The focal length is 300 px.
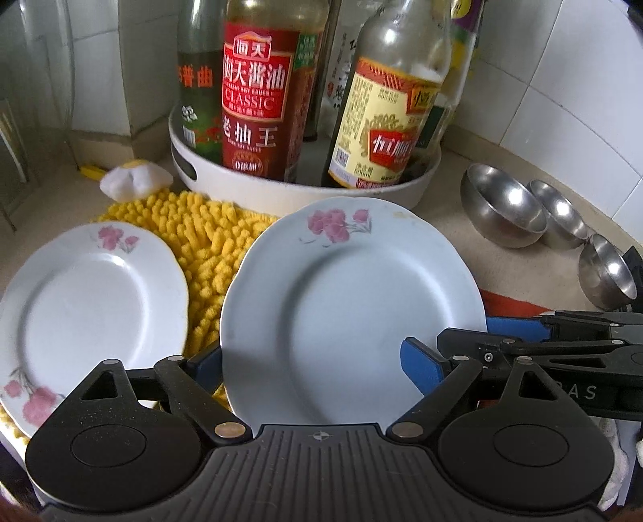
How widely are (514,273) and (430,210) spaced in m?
0.12

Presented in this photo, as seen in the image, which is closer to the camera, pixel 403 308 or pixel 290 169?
pixel 403 308

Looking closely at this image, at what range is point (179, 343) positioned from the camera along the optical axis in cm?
17.8

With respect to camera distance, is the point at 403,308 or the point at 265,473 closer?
the point at 265,473

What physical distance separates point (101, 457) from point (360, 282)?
161mm

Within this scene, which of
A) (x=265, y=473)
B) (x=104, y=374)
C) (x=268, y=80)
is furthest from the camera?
(x=268, y=80)

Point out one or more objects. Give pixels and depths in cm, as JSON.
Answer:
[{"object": "white bottle tray", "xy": [225, 185], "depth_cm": 23.1}, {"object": "yellow mat", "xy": [209, 241], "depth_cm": 23.2}]

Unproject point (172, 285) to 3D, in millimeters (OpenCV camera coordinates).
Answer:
(-115, 10, 203)

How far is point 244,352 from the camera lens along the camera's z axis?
0.14m

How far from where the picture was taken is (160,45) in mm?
199

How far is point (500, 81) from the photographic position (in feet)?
1.04

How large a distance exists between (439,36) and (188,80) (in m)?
0.19

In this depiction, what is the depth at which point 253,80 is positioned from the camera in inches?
6.49

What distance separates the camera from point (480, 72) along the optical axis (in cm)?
31.9

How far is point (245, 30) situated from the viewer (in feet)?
0.44

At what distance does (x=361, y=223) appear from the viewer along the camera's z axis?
0.18 m

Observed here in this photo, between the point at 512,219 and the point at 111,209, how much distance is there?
0.46 metres

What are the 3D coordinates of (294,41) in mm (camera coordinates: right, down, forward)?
(-20, -146, 146)
